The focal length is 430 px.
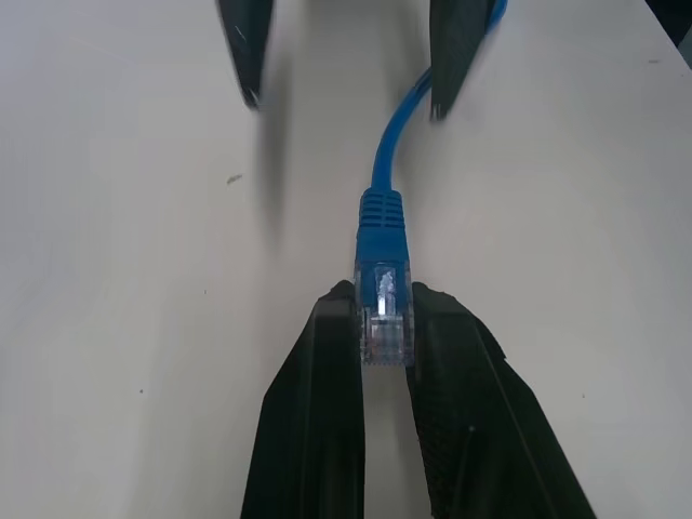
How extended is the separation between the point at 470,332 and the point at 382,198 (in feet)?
0.146

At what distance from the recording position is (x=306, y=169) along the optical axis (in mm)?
152

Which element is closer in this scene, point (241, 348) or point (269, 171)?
point (241, 348)

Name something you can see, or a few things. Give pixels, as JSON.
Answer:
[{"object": "blue ethernet cable", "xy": [384, 283]}]

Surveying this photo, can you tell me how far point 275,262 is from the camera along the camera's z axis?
135 millimetres

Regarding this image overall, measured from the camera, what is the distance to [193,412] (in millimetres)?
114

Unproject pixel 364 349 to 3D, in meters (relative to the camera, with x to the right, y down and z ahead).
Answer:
(0.004, 0.017, 0.084)

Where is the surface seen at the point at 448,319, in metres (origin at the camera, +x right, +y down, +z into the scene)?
(0.018, 0.010, 0.076)

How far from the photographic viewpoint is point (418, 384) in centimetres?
7.8

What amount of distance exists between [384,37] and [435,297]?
0.134 metres

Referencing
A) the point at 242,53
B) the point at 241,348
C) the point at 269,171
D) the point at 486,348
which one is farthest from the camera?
the point at 269,171

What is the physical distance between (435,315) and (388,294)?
14 mm

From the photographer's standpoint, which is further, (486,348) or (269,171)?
(269,171)

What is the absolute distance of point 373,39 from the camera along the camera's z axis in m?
0.177

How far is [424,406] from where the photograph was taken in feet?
0.248

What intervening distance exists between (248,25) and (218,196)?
0.227 feet

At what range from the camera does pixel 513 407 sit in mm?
63

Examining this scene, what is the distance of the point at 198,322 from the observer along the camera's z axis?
12.7 cm
